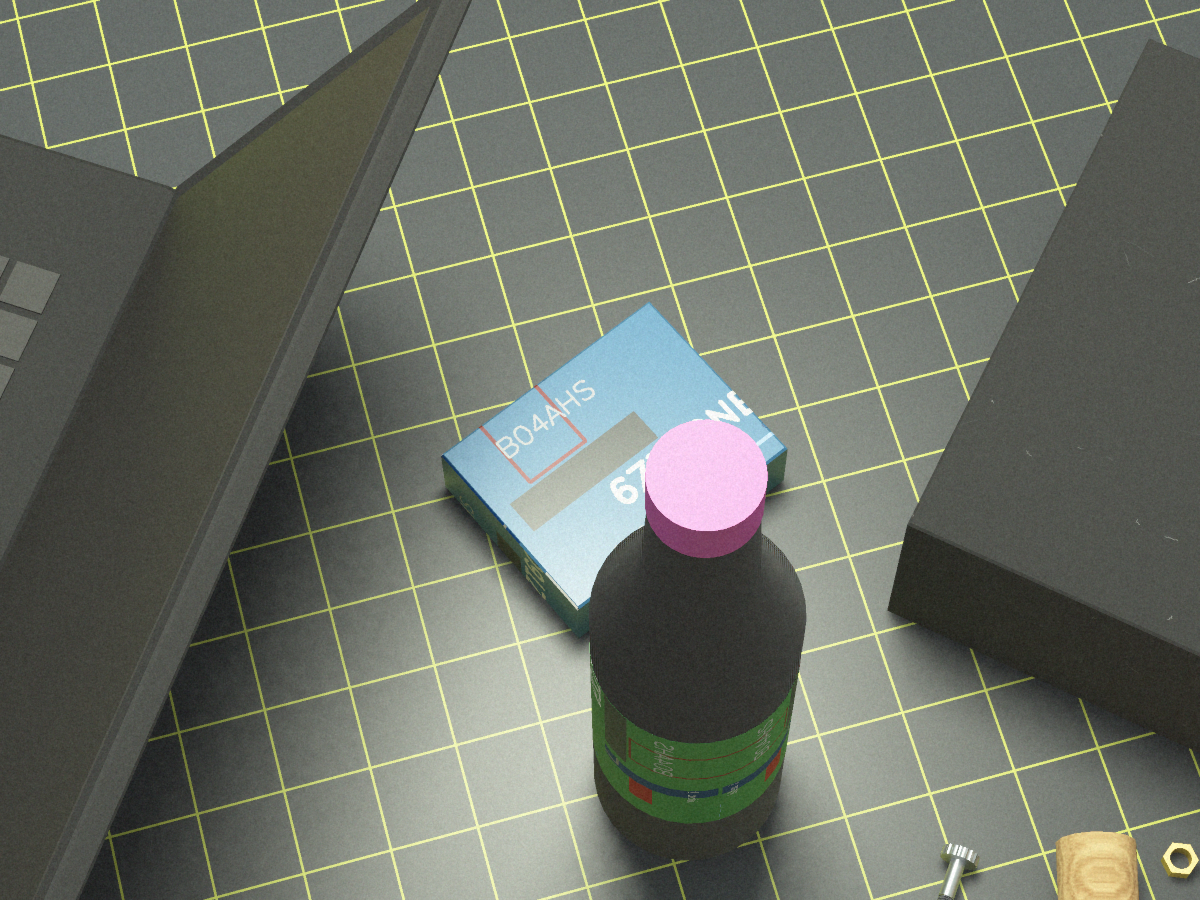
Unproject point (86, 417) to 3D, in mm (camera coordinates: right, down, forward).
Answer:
(-167, -11, 909)

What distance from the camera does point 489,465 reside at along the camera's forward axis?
912 mm

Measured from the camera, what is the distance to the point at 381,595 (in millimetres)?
922

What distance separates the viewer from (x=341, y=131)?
807 millimetres

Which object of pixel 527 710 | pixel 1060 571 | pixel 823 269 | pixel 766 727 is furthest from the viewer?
pixel 823 269

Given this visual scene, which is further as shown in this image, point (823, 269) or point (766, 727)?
point (823, 269)

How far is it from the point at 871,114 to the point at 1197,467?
0.674 feet

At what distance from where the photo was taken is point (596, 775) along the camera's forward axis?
2.876ft

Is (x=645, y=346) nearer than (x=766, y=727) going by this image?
No

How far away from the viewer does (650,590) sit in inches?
28.80

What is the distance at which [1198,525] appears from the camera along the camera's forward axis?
851mm

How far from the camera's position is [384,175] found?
0.76m

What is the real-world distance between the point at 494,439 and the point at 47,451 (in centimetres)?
15.0

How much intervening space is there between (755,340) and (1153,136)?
0.495ft

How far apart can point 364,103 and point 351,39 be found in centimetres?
21.8

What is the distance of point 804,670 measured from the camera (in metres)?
0.91

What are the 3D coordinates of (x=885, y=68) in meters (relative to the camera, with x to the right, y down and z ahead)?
(0.102, -0.137, 1.005)
